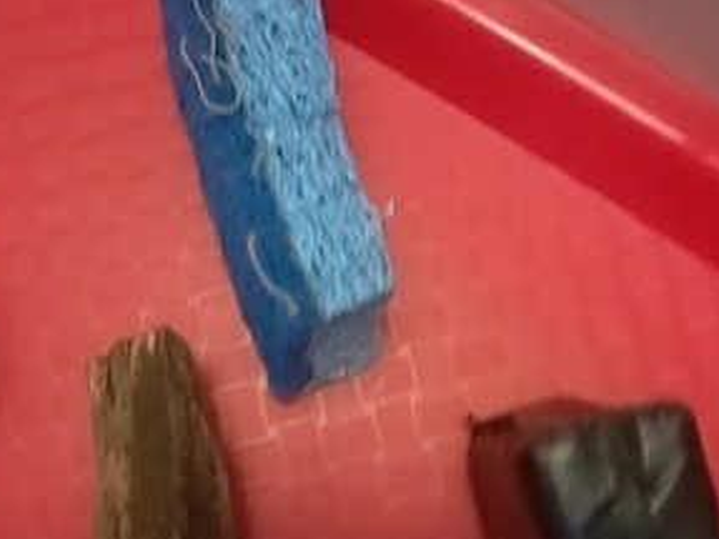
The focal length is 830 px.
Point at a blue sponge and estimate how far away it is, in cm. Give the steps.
Pixel: (244, 23)
Opposite edges: (198, 167), (341, 129)
Size in pixels = sqrt((341 - 198)^2 + (167 - 129)^2) = 148 px
Actual size: about 2.3 cm
Distance = focal length * actual size / size in pixels = 830 * 2.3 / 148 = 12.9 cm
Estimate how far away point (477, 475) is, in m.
0.14
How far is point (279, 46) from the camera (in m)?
0.13
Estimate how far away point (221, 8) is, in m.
0.13
